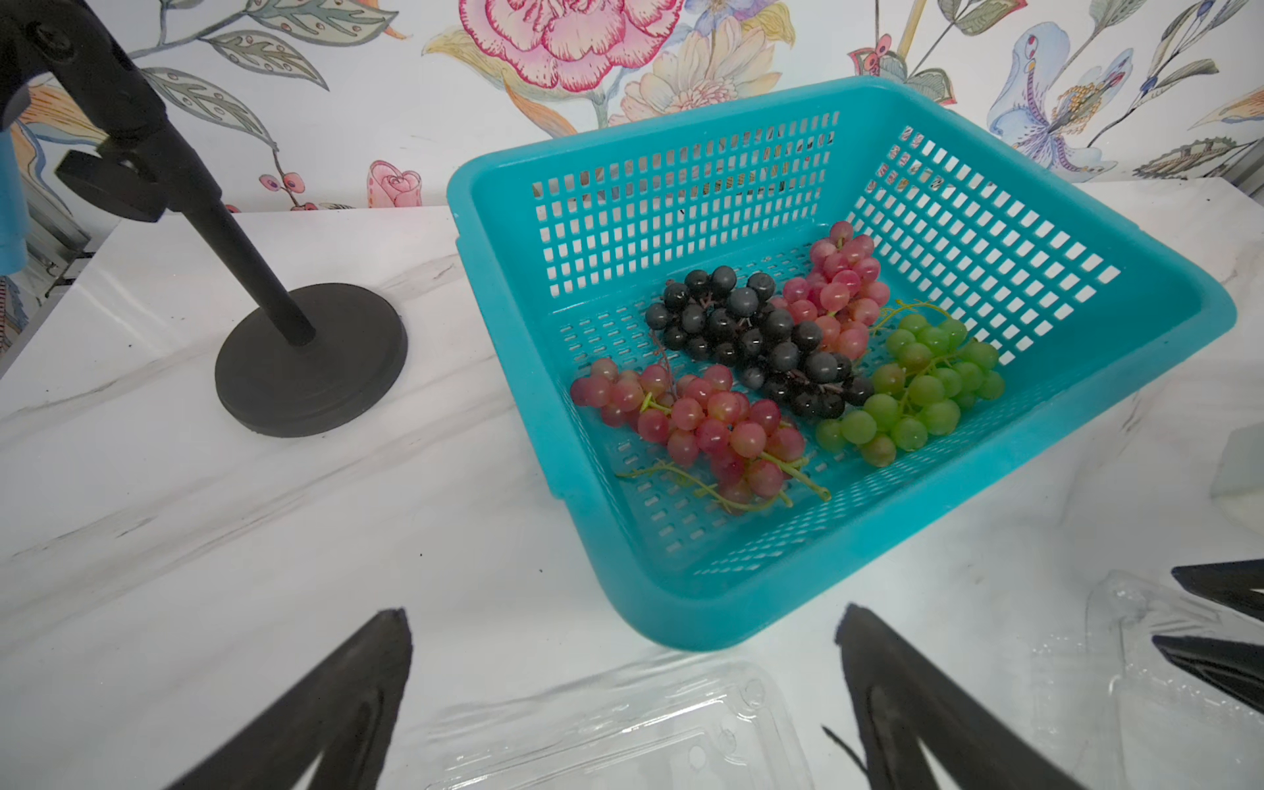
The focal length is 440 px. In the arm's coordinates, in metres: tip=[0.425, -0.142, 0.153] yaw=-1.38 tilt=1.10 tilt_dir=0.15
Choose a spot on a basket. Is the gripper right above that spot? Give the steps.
Basket: at (690, 615)
Going straight down, the gripper lands at: (609, 686)
Offset right in the picture ≈ 0.021 m
Offset up in the picture ≈ 0.010 m
Picture right, in the arm's axes = (cos(yaw), sin(yaw)) = (cos(-1.38), sin(-1.38)) = (0.190, -0.982)
Picture up, in the arm's axes = (-sin(yaw), cos(yaw)) = (0.982, 0.190)
Move = offset right * picture right + offset up * picture up = 0.021 * (0.190, -0.982) + 0.010 * (0.982, 0.190) = (0.014, -0.019) m
Target = tip + move = (0.425, -0.142) + (0.014, -0.019) = (0.439, -0.161) m
Length of the move = sqrt(0.014^2 + (-0.019)^2) = 0.024 m
Lined up (within 0.02 m)? 0.024 >= 0.02, so no
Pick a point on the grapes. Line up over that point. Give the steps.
Grapes: at (753, 355)
Going straight down, the gripper lands at: (609, 686)
Offset right in the picture ≈ 0.086 m
Offset up in the picture ≈ 0.161 m
Picture right, in the arm's axes = (cos(yaw), sin(yaw)) = (cos(-1.38), sin(-1.38)) = (0.190, -0.982)
Picture up, in the arm's axes = (-sin(yaw), cos(yaw)) = (0.982, 0.190)
Move = offset right * picture right + offset up * picture up = 0.086 * (0.190, -0.982) + 0.161 * (0.982, 0.190) = (0.174, -0.054) m
Target = tip + move = (0.425, -0.142) + (0.174, -0.054) = (0.599, -0.196) m
Length of the move = sqrt(0.174^2 + (-0.054)^2) = 0.182 m
Lined up to begin with (within 0.02 m)? 0.182 >= 0.02, so no
